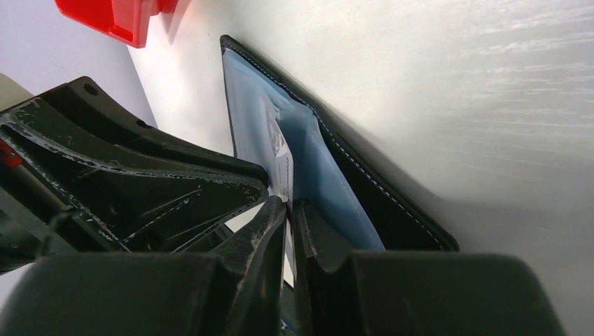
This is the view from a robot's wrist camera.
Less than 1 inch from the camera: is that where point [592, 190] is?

nope

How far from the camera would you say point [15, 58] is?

21 inches

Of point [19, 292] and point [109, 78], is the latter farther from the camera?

yep

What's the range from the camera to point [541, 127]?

3 inches

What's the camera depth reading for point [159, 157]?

7 inches

